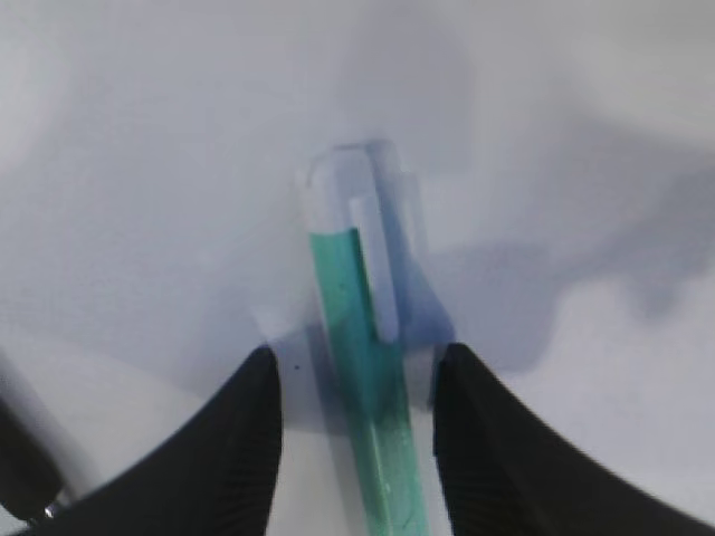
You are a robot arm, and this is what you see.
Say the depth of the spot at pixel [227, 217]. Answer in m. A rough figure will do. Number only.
0.11

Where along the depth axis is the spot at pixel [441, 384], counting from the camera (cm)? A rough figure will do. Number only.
11

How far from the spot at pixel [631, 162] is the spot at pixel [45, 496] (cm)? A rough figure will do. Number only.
14

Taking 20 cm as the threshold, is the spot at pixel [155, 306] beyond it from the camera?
No

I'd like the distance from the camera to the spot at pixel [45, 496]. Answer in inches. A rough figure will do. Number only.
5

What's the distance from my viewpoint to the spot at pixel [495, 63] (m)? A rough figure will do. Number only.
0.10

